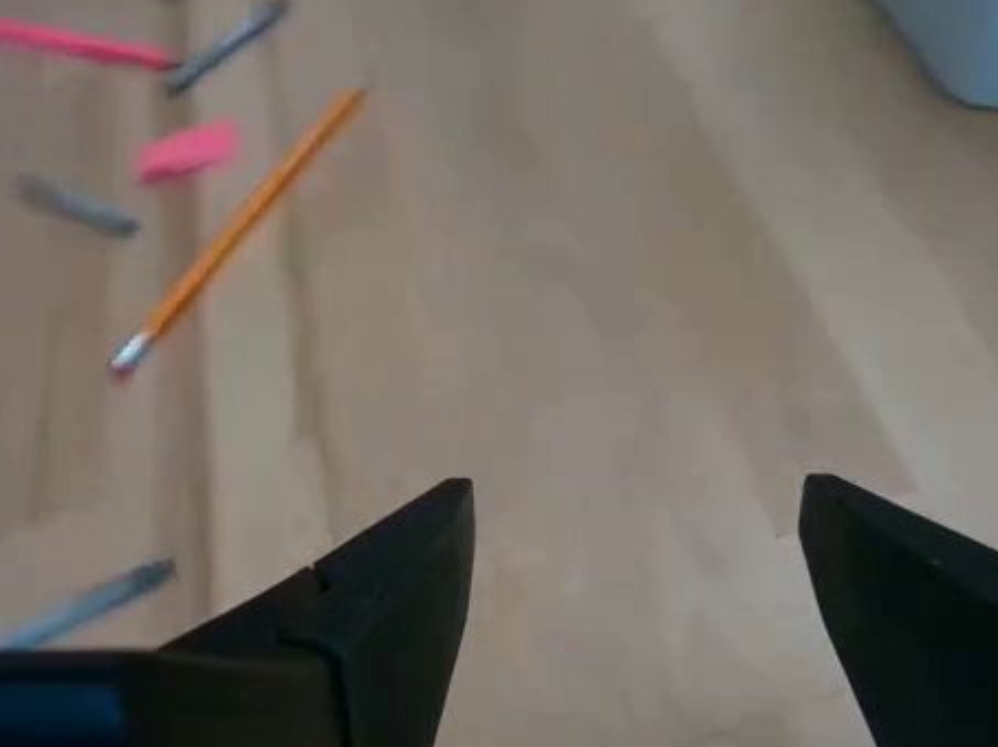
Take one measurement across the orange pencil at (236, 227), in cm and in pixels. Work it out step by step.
Real span: about 17.6 cm
Edges: (114, 371), (356, 89)
Span in the image = sqrt((356 - 114)^2 + (371 - 89)^2) = 372 px
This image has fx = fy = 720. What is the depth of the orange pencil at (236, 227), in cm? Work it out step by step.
Depth = focal length * real span / span in the image = 720 * 17.6 / 372 = 34.1 cm
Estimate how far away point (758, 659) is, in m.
0.210
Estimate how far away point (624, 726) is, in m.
0.208
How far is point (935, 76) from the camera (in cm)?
29.8
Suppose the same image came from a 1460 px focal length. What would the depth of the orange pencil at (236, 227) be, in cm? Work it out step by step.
Depth = focal length * real span / span in the image = 1460 * 17.6 / 372 = 69.1 cm
